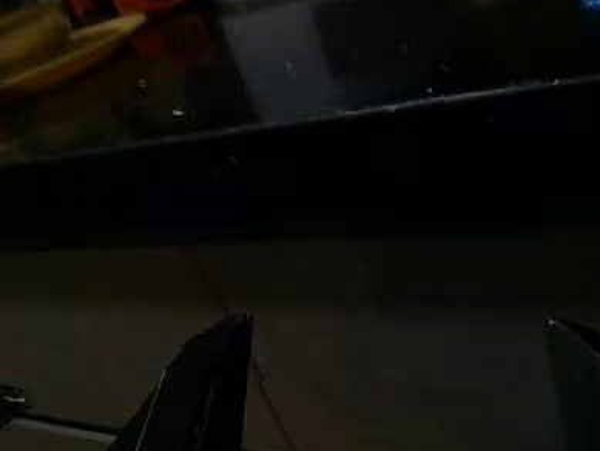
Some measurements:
1. is the spot at (222, 252) closer than 700mm to the camera
Yes or no?
yes
2. What's the range from the camera to the spot at (26, 337)?
513mm
3. Estimate the distance between the camera and the spot at (429, 96).
230mm
4. Give me the range from the camera to the spot at (10, 399).
213mm
5. Now determine: the spot at (452, 406) or the spot at (230, 331), which is farther from the camera?
the spot at (452, 406)
6. So how far away from us is the spot at (43, 10) in this picture?
520mm
